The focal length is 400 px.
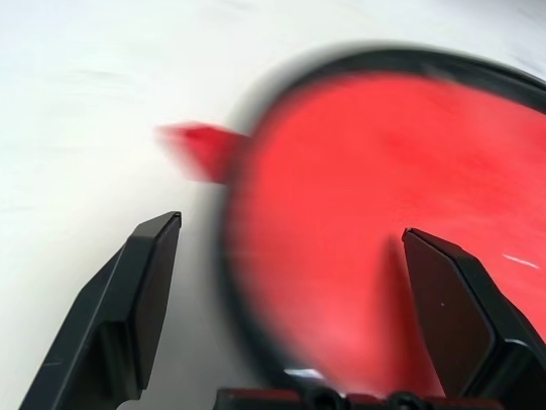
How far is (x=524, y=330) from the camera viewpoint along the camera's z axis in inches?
3.26

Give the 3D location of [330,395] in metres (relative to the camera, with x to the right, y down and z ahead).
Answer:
(0.009, 0.029, 0.061)

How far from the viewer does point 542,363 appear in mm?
77

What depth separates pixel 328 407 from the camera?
0.200 ft

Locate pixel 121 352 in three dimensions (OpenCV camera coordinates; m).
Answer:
(-0.031, 0.031, 0.081)

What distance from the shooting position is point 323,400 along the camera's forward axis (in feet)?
0.20

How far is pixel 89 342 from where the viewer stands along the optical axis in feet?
0.24

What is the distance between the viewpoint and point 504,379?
85 millimetres

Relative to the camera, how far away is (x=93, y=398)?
2.88 inches

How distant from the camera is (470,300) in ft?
0.30

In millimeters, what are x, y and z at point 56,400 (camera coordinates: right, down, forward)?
(-34, 31, 61)

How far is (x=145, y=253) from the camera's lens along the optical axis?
97 mm
